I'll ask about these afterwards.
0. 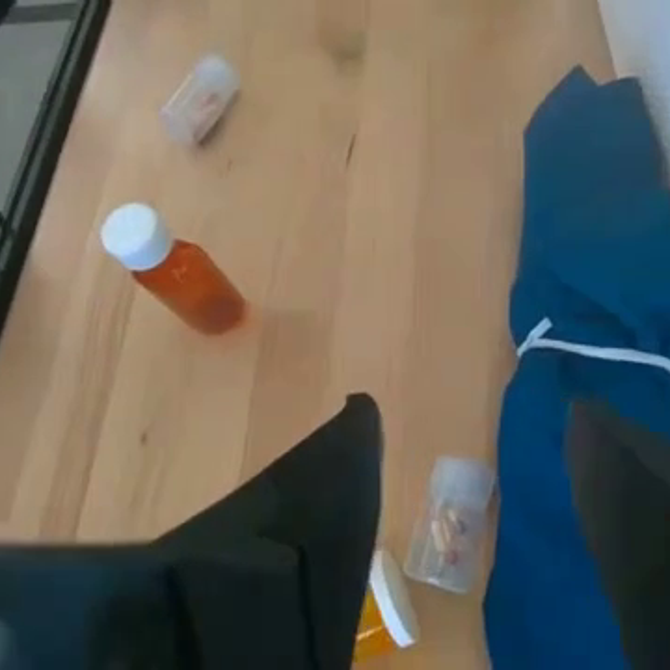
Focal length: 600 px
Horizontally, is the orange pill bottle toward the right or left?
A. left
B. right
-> A
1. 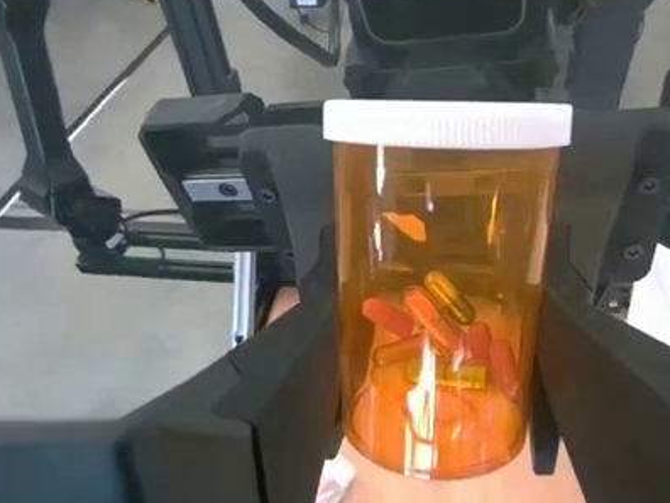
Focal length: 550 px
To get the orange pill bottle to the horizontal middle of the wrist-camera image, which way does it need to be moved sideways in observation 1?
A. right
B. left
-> B
